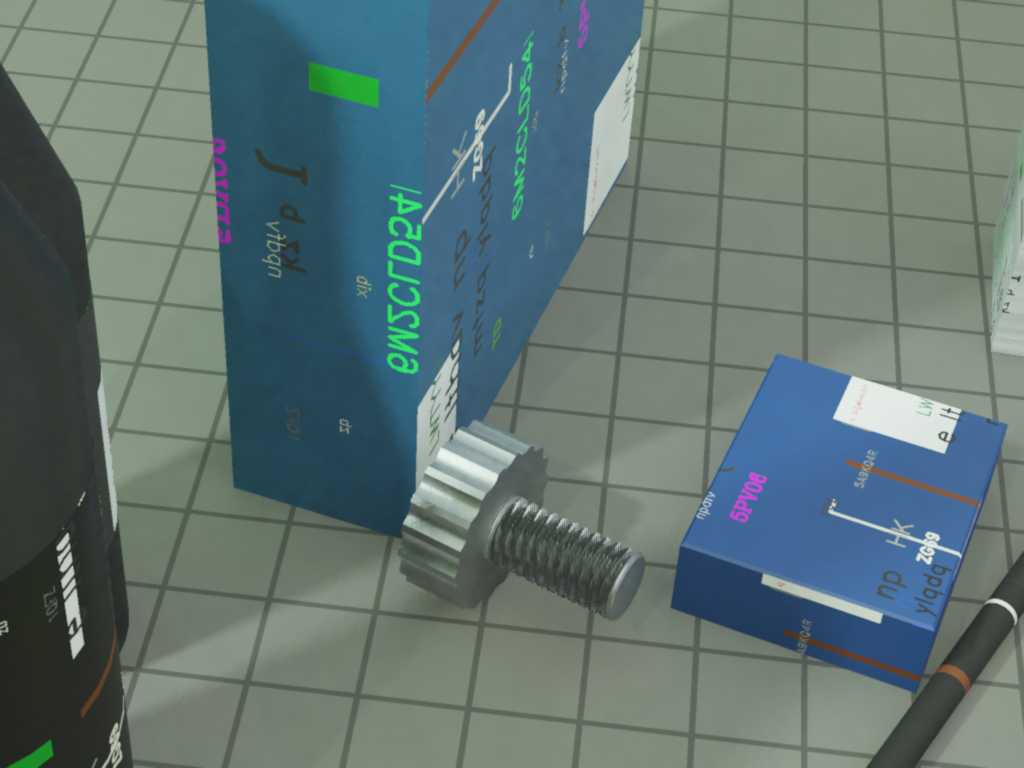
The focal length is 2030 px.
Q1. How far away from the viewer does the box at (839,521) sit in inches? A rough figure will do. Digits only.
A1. 22

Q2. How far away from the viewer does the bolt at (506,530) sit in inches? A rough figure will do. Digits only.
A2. 21

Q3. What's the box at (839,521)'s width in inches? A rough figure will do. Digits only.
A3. 3

